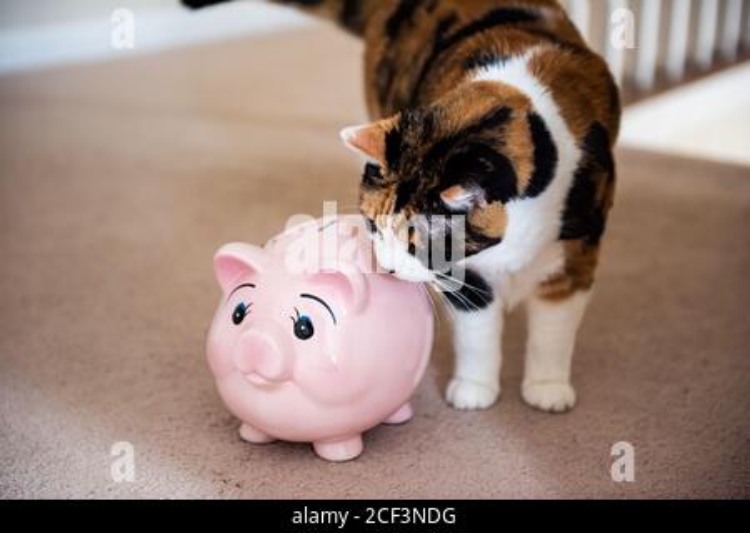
<question>How far does the pink piggy bank lie from the point of view of this shot?</question>
<answer>approximately 1103 millimeters</answer>
<question>Looking at this photo, what's the depth of the surface at <50, 415>?</question>
<answer>approximately 1222 millimeters</answer>
<question>what depth is the surface at <519, 117> at</question>
<answer>approximately 1097 millimeters</answer>
<question>Say whether the surface at <584, 458> is located less than 700 millimeters from the camera that shot this.</question>
<answer>no</answer>
<question>How far off is the surface at <127, 352> from whoever took this picture?</question>
<answer>approximately 1333 millimeters</answer>
<question>need distance the pink piggy bank at <317, 338> to the surface at <519, 117></question>
<answer>approximately 233 millimeters</answer>
